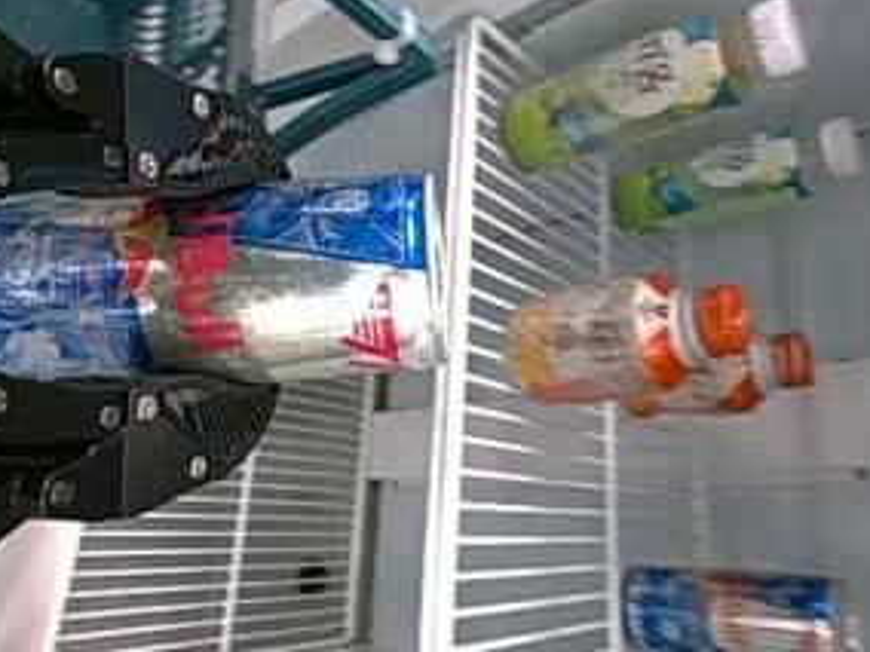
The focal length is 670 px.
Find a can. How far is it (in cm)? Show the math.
Pixel: (696, 610)
Edges: (623, 609), (850, 609)
Size in the image = 850 - 623 = 227 px
True size ≈ 13.4 cm
Depth = focal length × true size / size in the image = 670 × 13.4 / 227 = 39.6 cm
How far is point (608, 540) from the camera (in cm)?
44.9
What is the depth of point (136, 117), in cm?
13.2
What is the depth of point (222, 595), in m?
0.731
